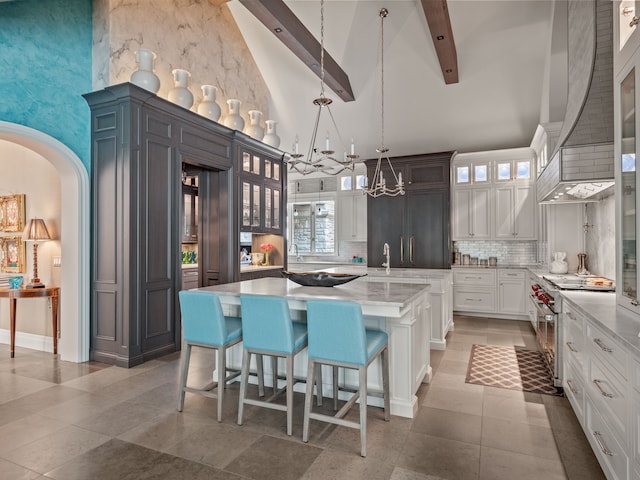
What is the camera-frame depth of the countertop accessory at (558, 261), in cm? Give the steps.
Edge pixels: (559, 251), (559, 274)
True span across the line of sight ≈ 30.3 cm
Apparent span = 274 - 251 = 23 px
Focal length ≈ 380 px
Distance = focal length * true span / apparent span = 380 * 30.3 / 23 = 500.6 cm
